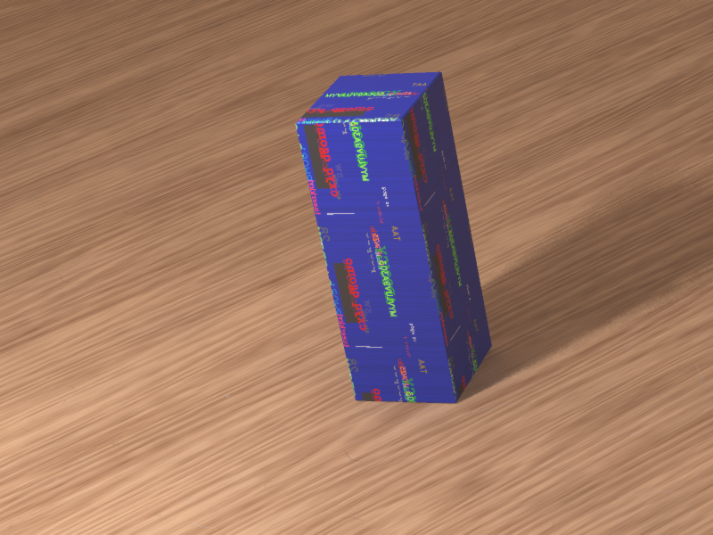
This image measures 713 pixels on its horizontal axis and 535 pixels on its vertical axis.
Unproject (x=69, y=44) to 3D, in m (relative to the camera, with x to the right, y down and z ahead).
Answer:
(-0.286, -0.223, 2.096)

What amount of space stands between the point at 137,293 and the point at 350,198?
325 mm

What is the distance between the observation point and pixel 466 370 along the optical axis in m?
1.32

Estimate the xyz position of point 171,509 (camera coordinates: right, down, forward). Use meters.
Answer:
(-0.110, 0.144, 1.251)

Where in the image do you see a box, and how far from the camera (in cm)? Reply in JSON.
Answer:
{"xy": [396, 236], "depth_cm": 125.8}

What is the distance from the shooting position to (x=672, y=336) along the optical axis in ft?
4.35

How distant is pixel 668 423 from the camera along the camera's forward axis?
4.044ft

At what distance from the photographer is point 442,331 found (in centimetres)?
127.9

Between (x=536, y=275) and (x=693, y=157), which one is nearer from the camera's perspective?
(x=536, y=275)

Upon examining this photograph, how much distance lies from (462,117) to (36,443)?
0.53 meters

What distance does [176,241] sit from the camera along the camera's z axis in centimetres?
160.7

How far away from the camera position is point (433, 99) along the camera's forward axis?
49.79 inches

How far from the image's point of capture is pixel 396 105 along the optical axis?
4.067 ft

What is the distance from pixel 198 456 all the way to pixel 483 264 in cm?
27.8

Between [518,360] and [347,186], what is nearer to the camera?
[347,186]

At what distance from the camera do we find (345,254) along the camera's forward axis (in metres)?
1.28

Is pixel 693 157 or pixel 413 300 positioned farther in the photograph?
pixel 693 157

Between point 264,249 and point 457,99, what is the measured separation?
28.1 cm
